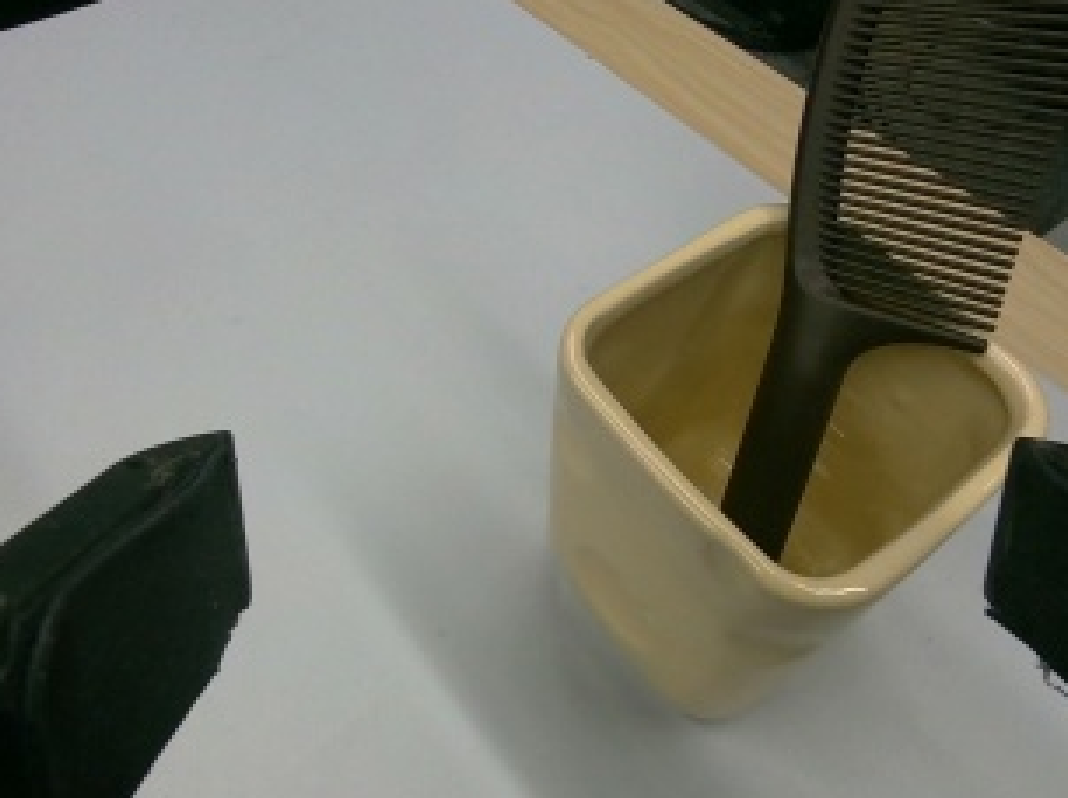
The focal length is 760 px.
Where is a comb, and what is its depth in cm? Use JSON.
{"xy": [950, 71], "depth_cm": 15.2}
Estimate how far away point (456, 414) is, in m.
0.279
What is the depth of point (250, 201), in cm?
33.7
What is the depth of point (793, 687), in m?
0.229
